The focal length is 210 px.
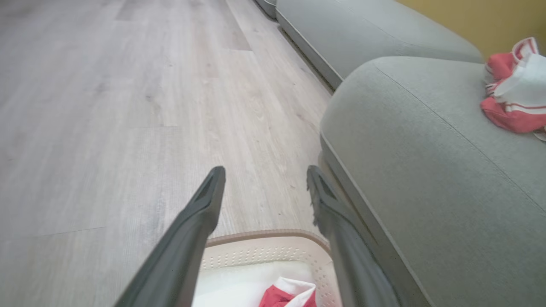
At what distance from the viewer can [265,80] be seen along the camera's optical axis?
98.4 cm

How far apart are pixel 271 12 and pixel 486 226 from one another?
1770mm

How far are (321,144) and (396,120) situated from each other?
246 millimetres

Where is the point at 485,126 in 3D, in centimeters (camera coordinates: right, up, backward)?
(34.8, 3.2, -32.3)

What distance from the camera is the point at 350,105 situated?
1.626 feet

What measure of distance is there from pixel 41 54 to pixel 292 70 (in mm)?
1101

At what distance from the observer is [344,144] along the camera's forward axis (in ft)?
1.698

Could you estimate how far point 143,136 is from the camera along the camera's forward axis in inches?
24.46

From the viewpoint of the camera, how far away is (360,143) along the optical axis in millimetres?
474

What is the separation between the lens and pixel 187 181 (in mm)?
549

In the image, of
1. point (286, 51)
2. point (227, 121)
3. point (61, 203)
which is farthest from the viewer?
point (286, 51)

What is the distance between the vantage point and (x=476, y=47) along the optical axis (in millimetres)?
881

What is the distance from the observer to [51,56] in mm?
803

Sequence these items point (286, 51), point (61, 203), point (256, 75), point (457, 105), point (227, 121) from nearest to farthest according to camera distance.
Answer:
point (457, 105)
point (61, 203)
point (227, 121)
point (256, 75)
point (286, 51)

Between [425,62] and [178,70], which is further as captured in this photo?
[178,70]

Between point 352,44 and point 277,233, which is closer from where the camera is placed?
point 277,233

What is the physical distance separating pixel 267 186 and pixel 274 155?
0.396ft

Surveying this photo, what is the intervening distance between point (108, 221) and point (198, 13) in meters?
1.489

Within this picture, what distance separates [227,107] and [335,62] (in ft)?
1.698

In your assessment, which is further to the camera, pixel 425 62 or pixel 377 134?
pixel 425 62

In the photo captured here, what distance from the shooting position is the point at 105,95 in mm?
708

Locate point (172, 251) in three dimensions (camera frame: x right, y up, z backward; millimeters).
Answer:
(-33, -35, -68)

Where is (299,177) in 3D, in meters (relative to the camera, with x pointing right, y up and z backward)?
(0.083, -0.093, -0.631)
